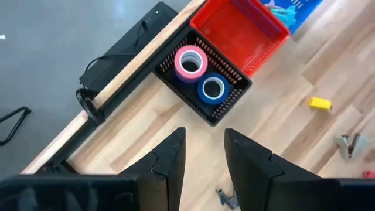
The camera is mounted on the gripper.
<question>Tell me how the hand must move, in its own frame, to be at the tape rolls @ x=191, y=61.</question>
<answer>0.5 centimeters to the left, 1.0 centimeters up and 30.3 centimeters forward</answer>
